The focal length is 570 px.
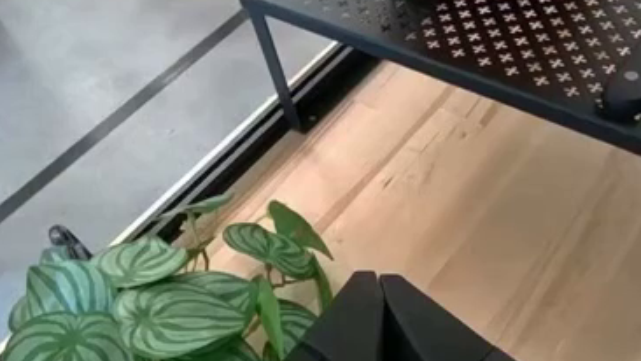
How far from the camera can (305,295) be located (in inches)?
13.99

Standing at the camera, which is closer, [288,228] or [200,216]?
[288,228]

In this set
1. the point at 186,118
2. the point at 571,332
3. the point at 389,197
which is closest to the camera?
the point at 571,332

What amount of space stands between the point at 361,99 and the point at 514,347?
252mm

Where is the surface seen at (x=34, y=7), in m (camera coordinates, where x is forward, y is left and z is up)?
(2.616, 1.306, 0.784)

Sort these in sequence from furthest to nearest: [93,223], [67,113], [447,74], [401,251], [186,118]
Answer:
[67,113], [186,118], [93,223], [401,251], [447,74]

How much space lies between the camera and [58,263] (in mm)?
270

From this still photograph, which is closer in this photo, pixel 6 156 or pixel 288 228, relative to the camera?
pixel 288 228

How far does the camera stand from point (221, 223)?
0.438 metres

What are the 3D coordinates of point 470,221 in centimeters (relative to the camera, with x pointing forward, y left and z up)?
(40.1, -10.6, -3.0)

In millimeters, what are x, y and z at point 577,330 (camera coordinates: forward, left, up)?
(336, -155, -91)

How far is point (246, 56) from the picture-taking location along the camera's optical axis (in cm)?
205.1

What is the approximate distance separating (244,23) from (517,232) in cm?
196.5

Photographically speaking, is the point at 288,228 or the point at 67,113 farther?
the point at 67,113

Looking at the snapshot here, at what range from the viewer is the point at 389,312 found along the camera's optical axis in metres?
0.087

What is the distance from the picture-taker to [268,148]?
484 mm

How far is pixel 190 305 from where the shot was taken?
10.07 inches

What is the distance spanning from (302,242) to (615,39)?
0.206 m

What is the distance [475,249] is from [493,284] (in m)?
0.029

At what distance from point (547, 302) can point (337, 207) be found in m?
0.162

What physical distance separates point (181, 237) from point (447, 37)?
0.717 ft

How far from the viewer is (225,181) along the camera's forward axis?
1.519ft

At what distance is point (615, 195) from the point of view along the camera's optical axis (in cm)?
38.9
